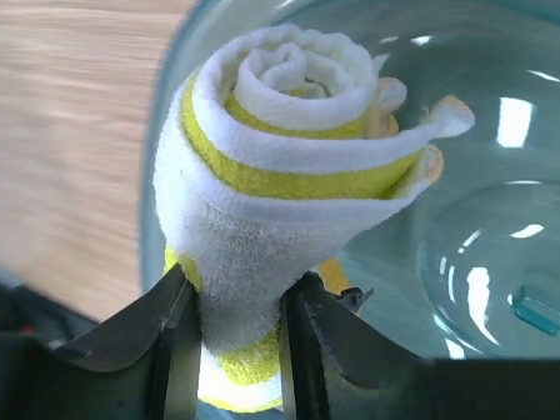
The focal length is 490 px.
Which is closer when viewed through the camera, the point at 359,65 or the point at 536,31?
the point at 359,65

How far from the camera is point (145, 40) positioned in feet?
0.78

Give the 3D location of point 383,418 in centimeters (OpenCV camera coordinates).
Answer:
(1.0, 2.0, 4.8)

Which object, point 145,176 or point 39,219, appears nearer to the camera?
point 145,176

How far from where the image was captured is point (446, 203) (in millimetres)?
204

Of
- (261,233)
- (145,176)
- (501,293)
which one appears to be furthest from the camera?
(145,176)

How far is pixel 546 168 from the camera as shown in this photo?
6.97 inches

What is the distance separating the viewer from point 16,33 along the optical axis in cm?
28.5

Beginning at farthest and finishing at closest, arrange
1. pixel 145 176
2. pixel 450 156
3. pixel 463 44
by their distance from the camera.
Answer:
pixel 145 176, pixel 450 156, pixel 463 44

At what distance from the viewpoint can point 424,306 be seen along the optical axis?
9.46 inches

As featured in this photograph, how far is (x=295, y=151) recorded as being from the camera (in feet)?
0.30

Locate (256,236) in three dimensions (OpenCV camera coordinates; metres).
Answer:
(-0.005, 0.005, 0.101)

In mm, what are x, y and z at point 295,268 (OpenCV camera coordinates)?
(3, 13, 110)

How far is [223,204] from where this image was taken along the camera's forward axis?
0.317 ft

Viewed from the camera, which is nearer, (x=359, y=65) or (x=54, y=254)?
(x=359, y=65)

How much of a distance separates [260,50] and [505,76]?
10.4 centimetres

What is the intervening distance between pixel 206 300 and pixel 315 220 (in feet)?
0.12

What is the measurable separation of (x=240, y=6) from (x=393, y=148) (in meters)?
0.13

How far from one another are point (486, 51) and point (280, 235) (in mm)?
111

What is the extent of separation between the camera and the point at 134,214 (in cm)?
32.7

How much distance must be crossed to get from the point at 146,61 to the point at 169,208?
16.2cm

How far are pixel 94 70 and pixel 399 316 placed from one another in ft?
0.70

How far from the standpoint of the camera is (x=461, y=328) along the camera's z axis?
0.776 feet
